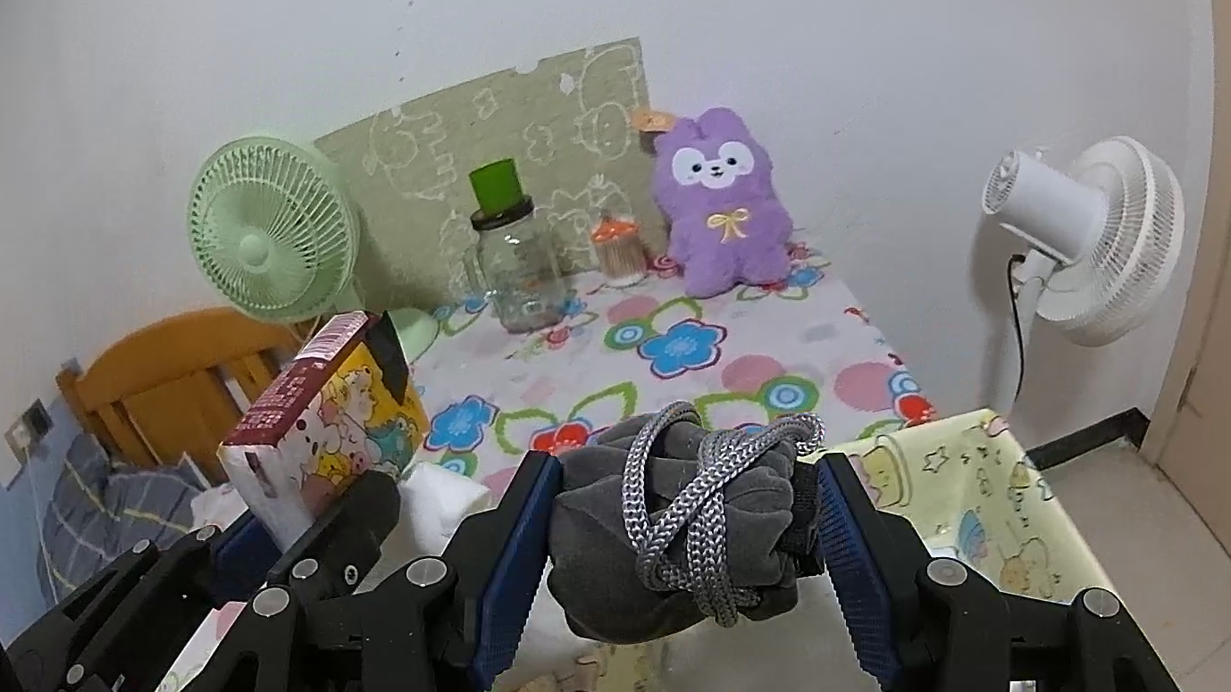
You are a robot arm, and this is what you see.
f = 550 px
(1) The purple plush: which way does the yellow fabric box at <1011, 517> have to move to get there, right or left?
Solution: Left
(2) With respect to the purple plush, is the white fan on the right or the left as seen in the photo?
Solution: Right
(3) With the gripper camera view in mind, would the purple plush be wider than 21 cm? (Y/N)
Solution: N
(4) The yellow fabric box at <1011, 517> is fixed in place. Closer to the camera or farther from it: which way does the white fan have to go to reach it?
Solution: Closer
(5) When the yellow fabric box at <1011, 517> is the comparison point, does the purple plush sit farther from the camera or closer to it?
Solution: Farther
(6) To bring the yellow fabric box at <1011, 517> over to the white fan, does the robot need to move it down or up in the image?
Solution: Up
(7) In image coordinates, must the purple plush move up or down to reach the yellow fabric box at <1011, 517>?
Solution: Down
